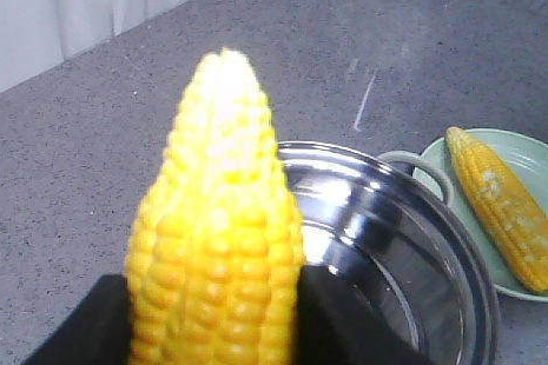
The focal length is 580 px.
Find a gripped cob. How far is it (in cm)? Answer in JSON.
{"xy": [534, 249], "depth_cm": 49.8}
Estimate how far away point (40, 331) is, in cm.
47.0
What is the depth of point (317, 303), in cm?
10.0
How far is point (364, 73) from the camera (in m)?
0.684
